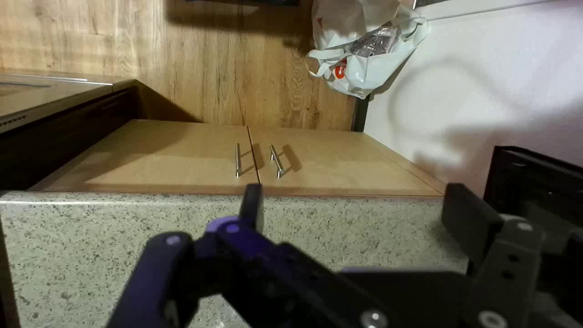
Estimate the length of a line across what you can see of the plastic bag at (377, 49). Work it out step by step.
Real span ≈ 29.7 cm
Edge pixels: (316, 49), (414, 49)
Span in pixels = 414 - 316 = 98 px
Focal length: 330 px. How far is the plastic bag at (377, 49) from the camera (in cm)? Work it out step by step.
Distance from the camera = focal length · real span / span in pixels = 330 · 29.7 / 98 = 100.0 cm
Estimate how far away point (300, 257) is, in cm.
9.3
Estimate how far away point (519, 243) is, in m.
0.11
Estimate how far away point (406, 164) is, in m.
0.96
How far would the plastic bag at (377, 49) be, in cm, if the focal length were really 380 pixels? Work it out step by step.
Distance from the camera = focal length · real span / span in pixels = 380 · 29.7 / 98 = 115.2 cm
